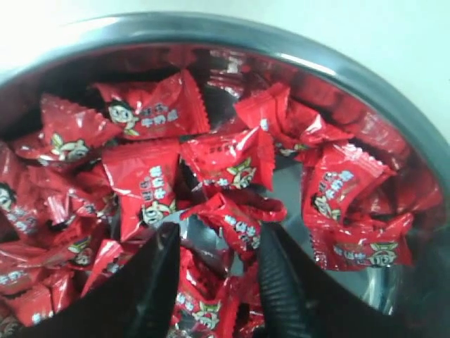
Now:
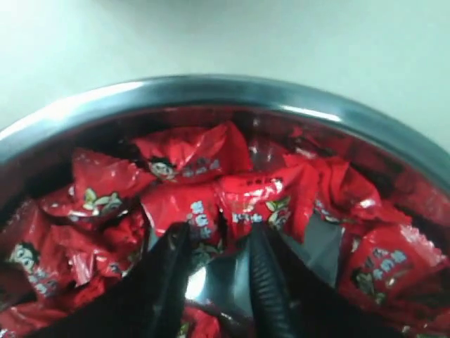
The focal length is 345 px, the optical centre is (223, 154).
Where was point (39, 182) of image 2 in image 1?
[11, 126]
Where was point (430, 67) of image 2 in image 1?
[386, 14]
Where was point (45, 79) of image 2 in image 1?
[10, 23]
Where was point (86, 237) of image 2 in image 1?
[61, 178]
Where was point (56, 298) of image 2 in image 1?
[37, 238]
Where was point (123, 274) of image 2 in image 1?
[98, 212]
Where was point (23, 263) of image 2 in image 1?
[1, 202]
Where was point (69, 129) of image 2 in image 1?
[36, 67]
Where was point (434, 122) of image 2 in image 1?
[388, 67]
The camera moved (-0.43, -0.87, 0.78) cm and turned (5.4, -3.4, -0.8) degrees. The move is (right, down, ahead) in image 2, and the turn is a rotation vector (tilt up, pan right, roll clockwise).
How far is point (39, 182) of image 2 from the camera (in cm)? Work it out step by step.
In image 1: (11, 126)
Lens distortion: small
With the camera's turn undone = (11, 126) rotated by (-5.4, 3.4, 0.8) degrees = (39, 156)
Parallax in y = 156 - 182 = -26 px
Pixels from centre = 156 - 154 = 2 px
Depth = (focal length * move down - pixels from centre * move ahead) / parallax = (345 * (-0.87) - 2 * 0.78) / (-26) = (-300.15 - 1.56) / (-26) = -301.71 / (-26) = 11.6 cm
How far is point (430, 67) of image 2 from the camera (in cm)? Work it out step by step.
In image 1: (386, 14)
Lens distortion: small
With the camera's turn undone = (386, 14) rotated by (-5.4, 3.4, 0.8) degrees = (408, 49)
Parallax in x = 408 - 430 = -22 px
Pixels from centre = 408 - 223 = 185 px
Depth = (focal length * move right - pixels from centre * move ahead) / parallax = (345 * (-0.43) - 185 * 0.78) / (-22) = (-148.35 - 144.3) / (-22) = -292.65 / (-22) = 13.3 cm
